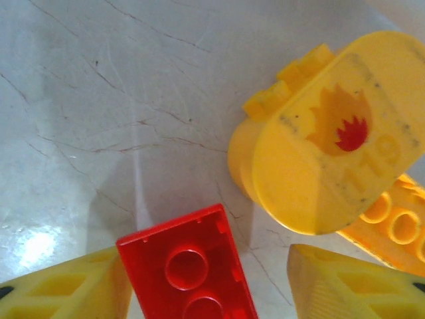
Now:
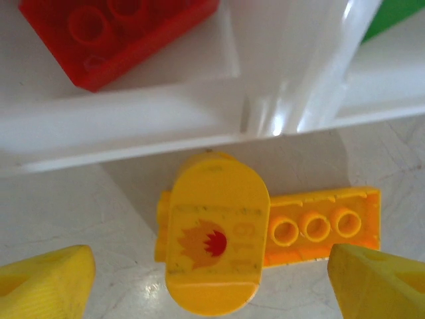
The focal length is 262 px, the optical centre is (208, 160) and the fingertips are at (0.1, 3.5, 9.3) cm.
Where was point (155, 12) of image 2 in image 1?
out of view
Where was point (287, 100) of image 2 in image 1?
out of view
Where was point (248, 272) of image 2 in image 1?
[350, 200]
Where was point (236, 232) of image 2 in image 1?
[378, 143]
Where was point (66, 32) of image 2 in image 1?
out of view
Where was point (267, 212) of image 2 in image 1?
[421, 152]
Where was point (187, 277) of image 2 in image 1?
[292, 142]
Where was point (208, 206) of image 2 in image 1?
[381, 86]
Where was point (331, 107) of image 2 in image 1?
out of view
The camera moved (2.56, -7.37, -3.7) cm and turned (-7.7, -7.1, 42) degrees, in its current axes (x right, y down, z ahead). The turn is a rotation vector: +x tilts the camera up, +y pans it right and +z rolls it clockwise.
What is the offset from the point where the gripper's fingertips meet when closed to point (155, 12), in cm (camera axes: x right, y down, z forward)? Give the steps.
In image 1: out of view, so can't triangulate
Estimated depth ~ 9.2 cm
Right of the camera = (x - centre x) * depth / focal length = (155 - 208) * 9.2 / 262 = -1.9 cm
Down from the camera = (y - centre y) * depth / focal length = (12 - 160) * 9.2 / 262 = -5.2 cm
Offset = (right, down, depth) - fingertips = (-1.9, -5.2, 9.2) - (0.1, 3.5, 9.3) = (-2.0, -8.7, -0.1) cm
Between the fingers? no
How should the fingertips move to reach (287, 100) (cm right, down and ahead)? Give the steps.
In image 1: out of view, so can't triangulate
Estimated depth ~ 8.1 cm
Right of the camera = (x - centre x) * depth / focal length = (287 - 208) * 8.1 / 262 = 2.4 cm
Down from the camera = (y - centre y) * depth / focal length = (100 - 160) * 8.1 / 262 = -1.9 cm
Offset = (right, down, depth) - fingertips = (2.4, -1.9, 8.1) - (0.1, 3.5, 9.3) = (2.3, -5.4, -1.2) cm
Between the fingers? no
